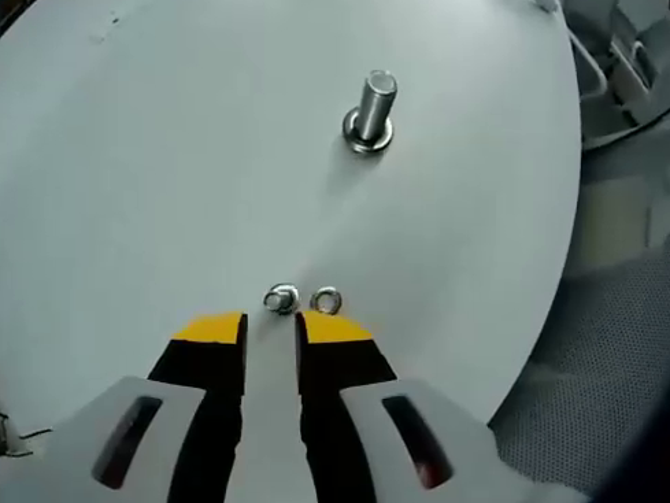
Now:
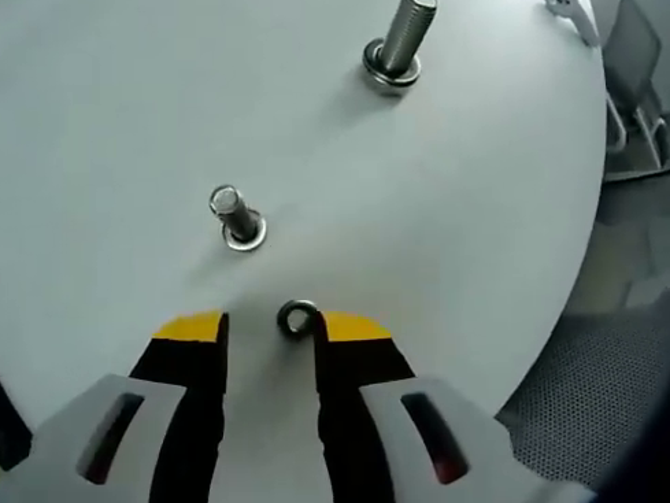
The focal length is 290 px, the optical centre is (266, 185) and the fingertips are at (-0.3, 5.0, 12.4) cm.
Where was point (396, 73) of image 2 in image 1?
[373, 139]
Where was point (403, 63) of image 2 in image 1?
[377, 130]
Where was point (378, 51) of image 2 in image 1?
[355, 122]
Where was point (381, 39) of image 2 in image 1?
[356, 108]
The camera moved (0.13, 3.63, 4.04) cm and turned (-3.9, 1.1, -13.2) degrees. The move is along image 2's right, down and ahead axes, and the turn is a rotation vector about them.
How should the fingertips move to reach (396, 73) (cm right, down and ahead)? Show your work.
Same point in image 1: (373, 139)
Lens distortion: too large to triangulate
Depth ≈ 14.4 cm
Right of the camera ≈ 7.4 cm
Down from the camera ≈ -6.4 cm
From the fingertips = (right, down, depth) - fingertips = (7.4, -6.4, 14.4) - (-0.3, 5.0, 12.4) = (7.7, -11.4, 2.0) cm
If I closed now, would that point be between the fingertips? no
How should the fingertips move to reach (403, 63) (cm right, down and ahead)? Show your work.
Same point in image 1: (377, 130)
Lens distortion: too large to triangulate
Depth ≈ 13.7 cm
Right of the camera ≈ 7.6 cm
Down from the camera ≈ -6.7 cm
From the fingertips = (right, down, depth) - fingertips = (7.6, -6.7, 13.7) - (-0.3, 5.0, 12.4) = (7.9, -11.7, 1.3) cm
If I closed now, would that point be between the fingertips? no
